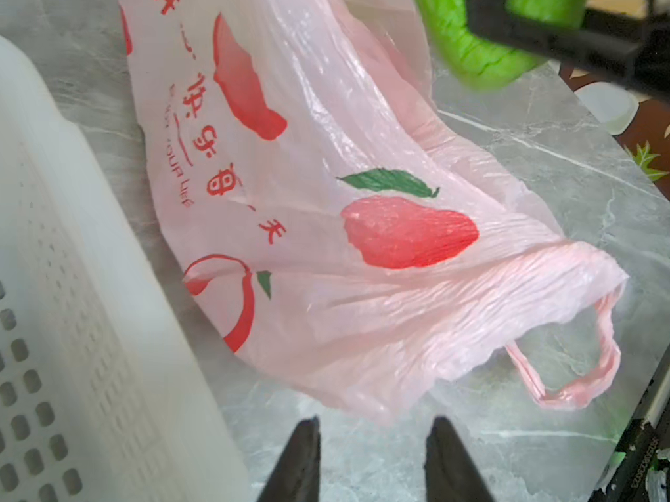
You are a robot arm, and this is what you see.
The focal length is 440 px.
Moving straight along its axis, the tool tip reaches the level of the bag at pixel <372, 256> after 8.4 cm.
